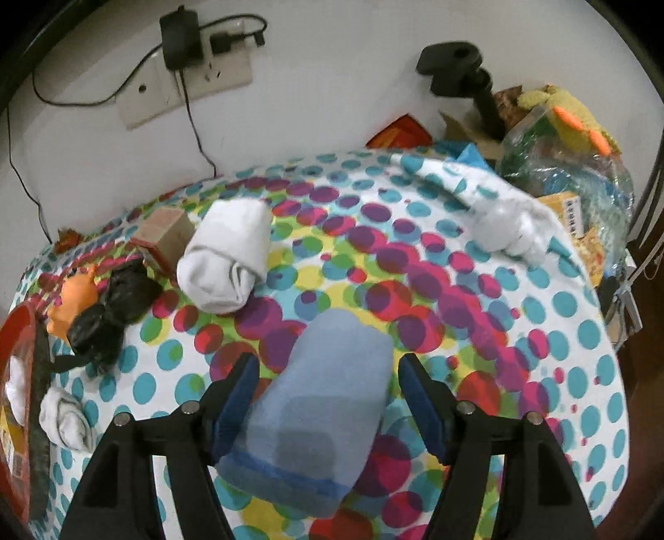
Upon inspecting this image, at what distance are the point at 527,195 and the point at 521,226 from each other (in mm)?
56

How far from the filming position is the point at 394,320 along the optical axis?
155mm

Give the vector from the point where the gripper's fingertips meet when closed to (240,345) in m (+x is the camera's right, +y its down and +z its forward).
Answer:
(-0.057, 0.001, 0.025)

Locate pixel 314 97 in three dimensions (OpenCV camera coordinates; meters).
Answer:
(-0.015, -0.223, 0.240)

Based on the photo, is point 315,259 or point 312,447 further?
point 315,259

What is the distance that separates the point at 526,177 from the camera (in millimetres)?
215

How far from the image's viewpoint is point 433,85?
217 millimetres

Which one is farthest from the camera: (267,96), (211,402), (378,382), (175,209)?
(267,96)

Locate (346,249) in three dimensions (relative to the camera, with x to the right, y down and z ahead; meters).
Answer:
(0.015, -0.029, 0.194)

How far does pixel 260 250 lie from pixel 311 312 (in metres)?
0.05

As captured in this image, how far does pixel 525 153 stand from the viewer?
0.21 m

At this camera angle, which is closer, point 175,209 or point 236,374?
point 236,374

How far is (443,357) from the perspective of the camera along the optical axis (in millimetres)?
137

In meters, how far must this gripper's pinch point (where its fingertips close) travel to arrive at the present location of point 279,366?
0.03

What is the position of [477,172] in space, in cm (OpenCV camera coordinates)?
(14.6, -11.2, 19.9)

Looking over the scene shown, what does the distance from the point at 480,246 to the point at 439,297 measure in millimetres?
65

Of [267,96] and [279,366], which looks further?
[267,96]

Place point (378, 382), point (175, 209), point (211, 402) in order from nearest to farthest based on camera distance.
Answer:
1. point (211, 402)
2. point (378, 382)
3. point (175, 209)

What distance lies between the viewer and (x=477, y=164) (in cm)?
24.7

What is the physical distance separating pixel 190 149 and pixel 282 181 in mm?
135

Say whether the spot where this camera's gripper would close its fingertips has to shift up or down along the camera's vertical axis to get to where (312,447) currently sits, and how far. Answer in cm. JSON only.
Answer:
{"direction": "down", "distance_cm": 2.6}

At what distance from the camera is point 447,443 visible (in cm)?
6.2

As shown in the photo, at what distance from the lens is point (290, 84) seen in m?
0.22

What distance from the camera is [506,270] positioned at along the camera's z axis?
0.558 ft

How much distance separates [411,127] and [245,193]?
0.23 meters

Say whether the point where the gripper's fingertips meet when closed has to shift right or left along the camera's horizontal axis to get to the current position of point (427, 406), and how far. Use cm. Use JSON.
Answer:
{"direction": "right", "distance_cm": 3.5}

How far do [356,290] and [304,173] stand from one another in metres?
0.17
